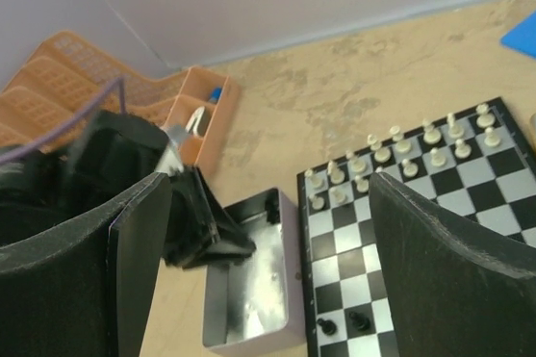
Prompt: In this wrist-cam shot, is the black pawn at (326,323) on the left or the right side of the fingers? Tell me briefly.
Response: The black pawn at (326,323)? right.

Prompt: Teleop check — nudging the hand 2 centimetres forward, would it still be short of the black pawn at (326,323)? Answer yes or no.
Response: Yes.

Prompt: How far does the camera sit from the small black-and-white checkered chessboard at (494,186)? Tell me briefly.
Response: 43.5 centimetres or so.

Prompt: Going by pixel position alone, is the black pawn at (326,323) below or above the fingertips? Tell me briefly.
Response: In the image, the black pawn at (326,323) is below the fingertips.

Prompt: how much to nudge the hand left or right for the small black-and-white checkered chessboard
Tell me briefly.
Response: Maybe 23.3 centimetres right.

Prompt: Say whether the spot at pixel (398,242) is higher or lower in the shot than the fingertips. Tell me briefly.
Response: In the shot, the spot at pixel (398,242) appears lower than the fingertips.

